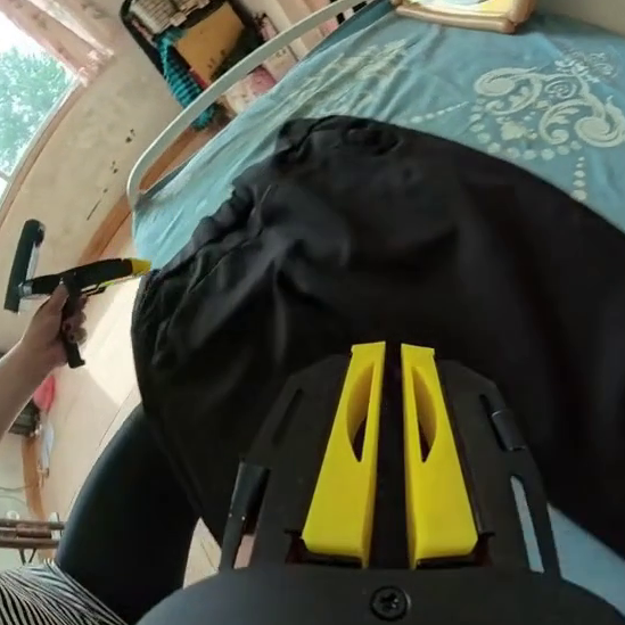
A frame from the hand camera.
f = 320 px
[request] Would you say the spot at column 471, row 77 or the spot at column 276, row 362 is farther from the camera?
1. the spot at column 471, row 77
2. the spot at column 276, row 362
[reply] 1
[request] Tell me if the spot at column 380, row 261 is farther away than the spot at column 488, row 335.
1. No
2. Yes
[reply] 2
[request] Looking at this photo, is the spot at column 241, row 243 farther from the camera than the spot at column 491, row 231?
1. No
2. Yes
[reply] 2
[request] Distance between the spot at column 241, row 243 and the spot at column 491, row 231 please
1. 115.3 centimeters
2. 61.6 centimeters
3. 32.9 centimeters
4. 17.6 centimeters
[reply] 3
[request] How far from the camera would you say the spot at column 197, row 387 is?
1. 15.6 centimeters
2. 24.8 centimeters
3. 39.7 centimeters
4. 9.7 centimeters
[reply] 3
